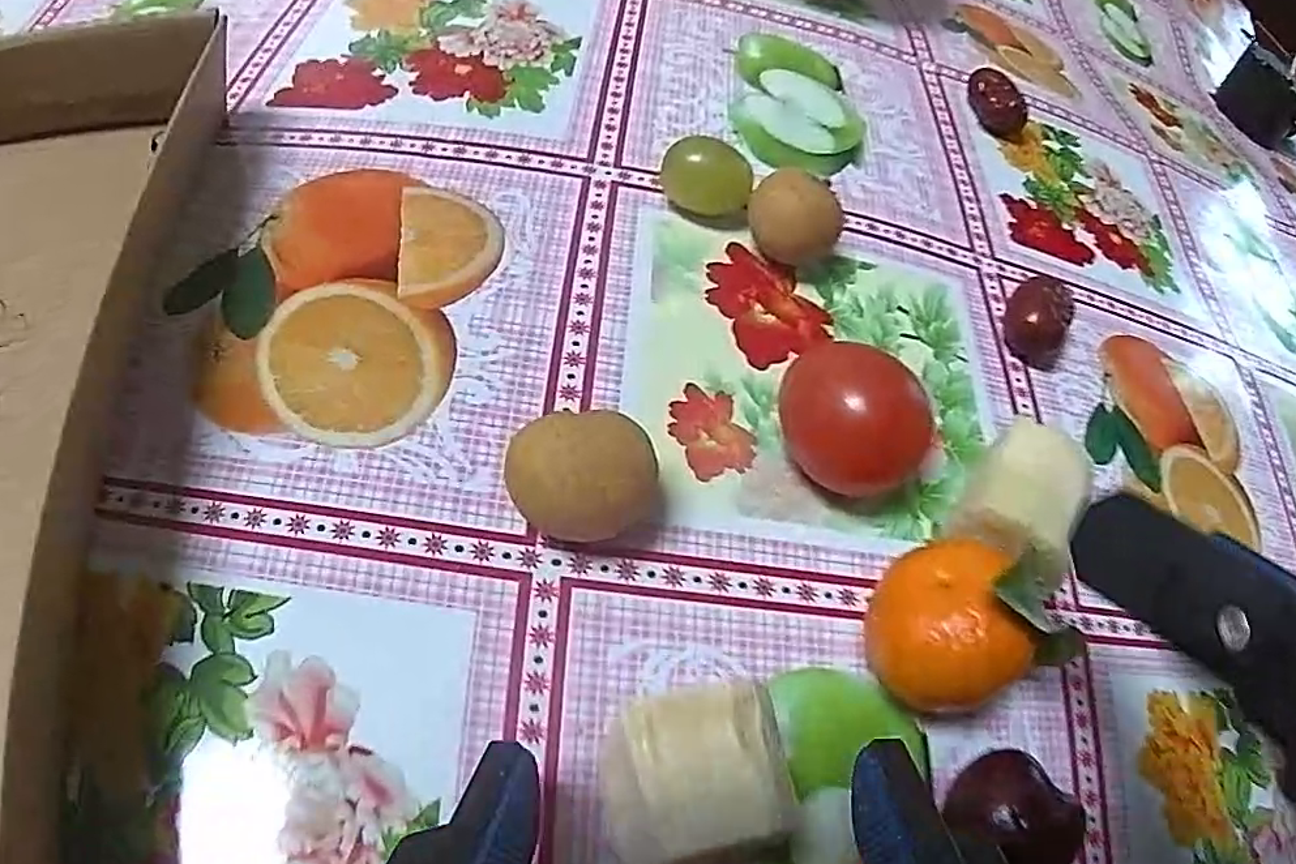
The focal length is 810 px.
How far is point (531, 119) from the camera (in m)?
0.212
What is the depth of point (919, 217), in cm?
23.5
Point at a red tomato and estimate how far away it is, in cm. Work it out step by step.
Location: (852, 411)
Edges: (786, 375), (919, 463)
Apparent size = √((919 − 786)² + (463 − 375)²) = 159 px
Actual size ≈ 3.4 cm
Distance = focal length × actual size ÷ apparent size = 810 × 3.4 ÷ 159 = 17.3 cm
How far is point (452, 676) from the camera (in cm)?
14.1
